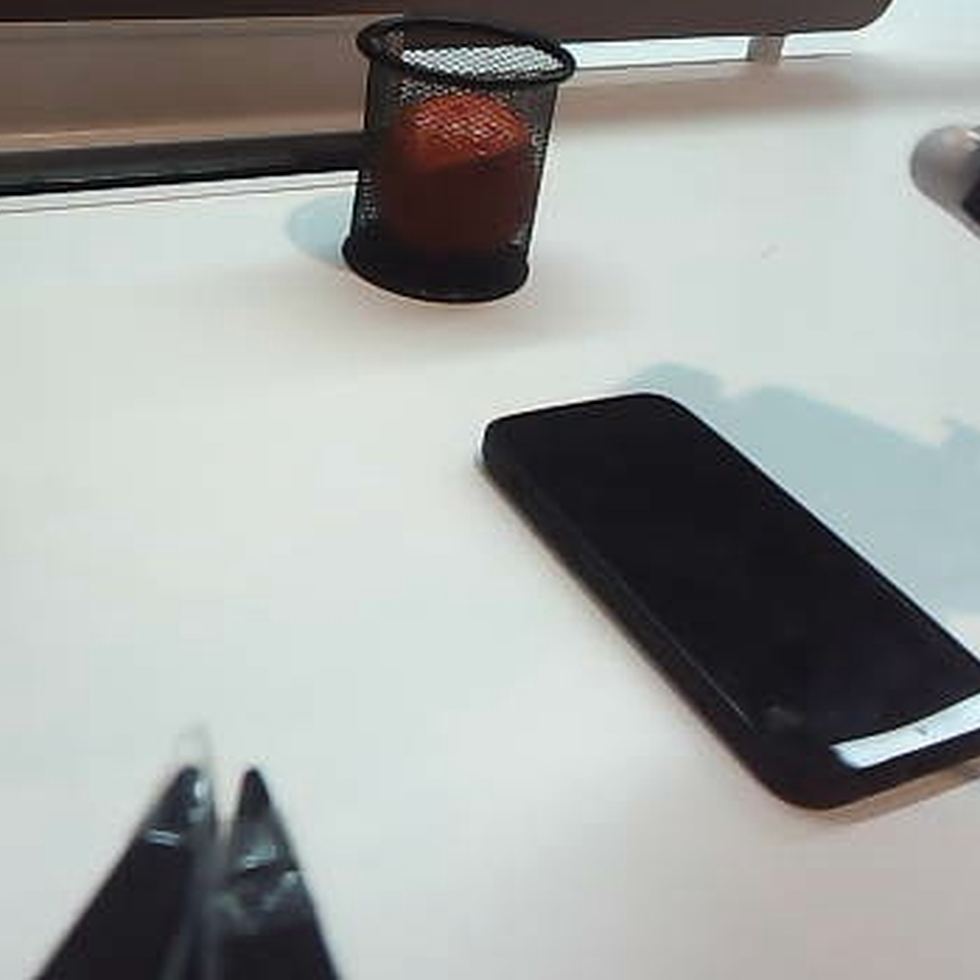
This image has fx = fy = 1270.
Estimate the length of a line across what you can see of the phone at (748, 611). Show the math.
True size ≈ 16.3 cm
Opposite edges: (527, 412), (927, 772)
Size in the image = sqrt((927 - 527)^2 + (772 - 412)^2) = 538 px
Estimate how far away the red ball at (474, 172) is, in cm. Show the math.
True size ≈ 6.7 cm
Opposite edges: (376, 179), (536, 169)
Size in the image = sqrt((536 - 376)^2 + (179 - 169)^2) = 160 px
Distance from the camera = focal length * true size / size in the image = 1270 * 6.7 / 160 = 53.2 cm
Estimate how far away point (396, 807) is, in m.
0.295
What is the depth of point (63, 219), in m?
0.575
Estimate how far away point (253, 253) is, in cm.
55.8
